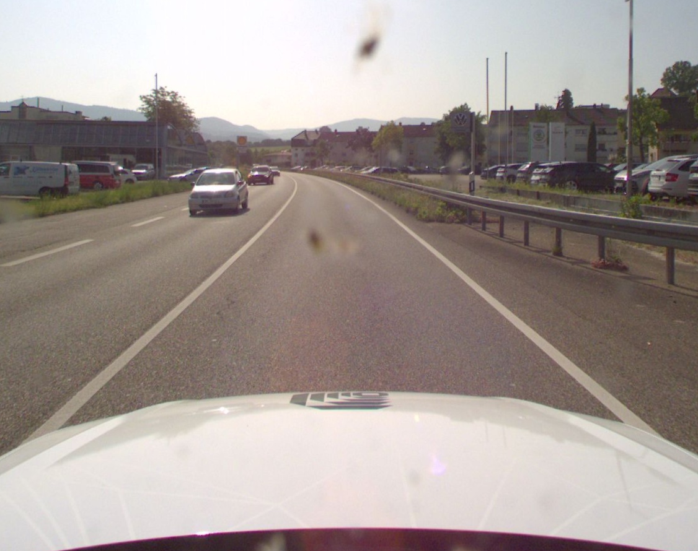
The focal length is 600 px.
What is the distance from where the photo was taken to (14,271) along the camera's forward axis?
937 cm

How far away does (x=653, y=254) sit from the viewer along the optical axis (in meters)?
11.2

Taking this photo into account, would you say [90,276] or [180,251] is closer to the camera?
[90,276]

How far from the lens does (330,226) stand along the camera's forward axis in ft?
51.0

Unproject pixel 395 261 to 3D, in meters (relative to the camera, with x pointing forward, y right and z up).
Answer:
(9.80, 0.74, 0.26)

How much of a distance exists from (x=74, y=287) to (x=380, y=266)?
170 inches

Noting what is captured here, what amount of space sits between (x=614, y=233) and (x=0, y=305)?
7987mm

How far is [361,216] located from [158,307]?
12327mm

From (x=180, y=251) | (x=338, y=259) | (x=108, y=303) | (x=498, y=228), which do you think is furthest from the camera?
(x=498, y=228)

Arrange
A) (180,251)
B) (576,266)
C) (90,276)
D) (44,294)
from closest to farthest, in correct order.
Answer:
(44,294) → (90,276) → (576,266) → (180,251)

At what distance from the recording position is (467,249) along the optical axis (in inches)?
433

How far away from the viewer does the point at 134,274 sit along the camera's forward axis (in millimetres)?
8862

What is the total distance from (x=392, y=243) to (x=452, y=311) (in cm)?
560

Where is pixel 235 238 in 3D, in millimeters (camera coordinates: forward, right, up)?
(13269, -2538, 841)

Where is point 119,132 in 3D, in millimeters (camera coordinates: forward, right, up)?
(67864, -26940, 16465)

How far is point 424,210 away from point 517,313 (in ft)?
35.5

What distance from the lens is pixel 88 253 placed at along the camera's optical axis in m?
11.4

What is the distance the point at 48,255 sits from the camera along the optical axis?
443 inches

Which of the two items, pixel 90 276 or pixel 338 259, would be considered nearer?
pixel 90 276

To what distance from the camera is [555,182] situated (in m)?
27.8

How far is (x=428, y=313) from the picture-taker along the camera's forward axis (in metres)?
6.44

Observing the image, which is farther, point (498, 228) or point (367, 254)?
point (498, 228)

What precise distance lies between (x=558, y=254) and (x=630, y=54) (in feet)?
30.7
